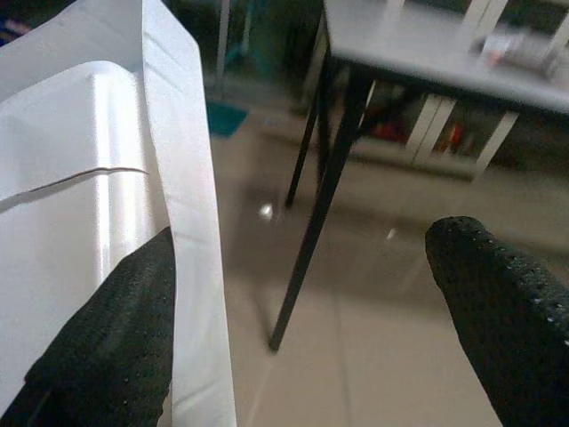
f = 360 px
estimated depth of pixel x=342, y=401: 836 millimetres
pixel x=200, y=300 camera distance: 98 millimetres
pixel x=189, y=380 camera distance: 91 millimetres
